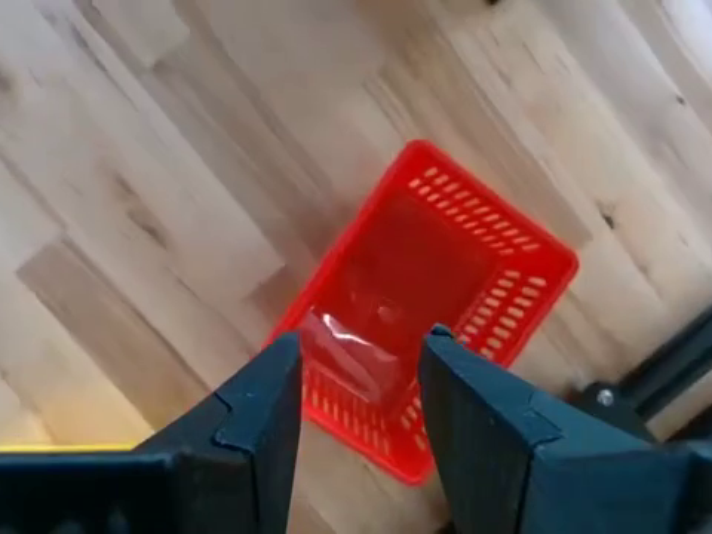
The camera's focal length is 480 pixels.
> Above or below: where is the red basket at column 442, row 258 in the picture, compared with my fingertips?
above
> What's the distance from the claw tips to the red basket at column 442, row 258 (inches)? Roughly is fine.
8 inches
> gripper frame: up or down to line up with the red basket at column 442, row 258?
down
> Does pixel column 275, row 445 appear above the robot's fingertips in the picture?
no
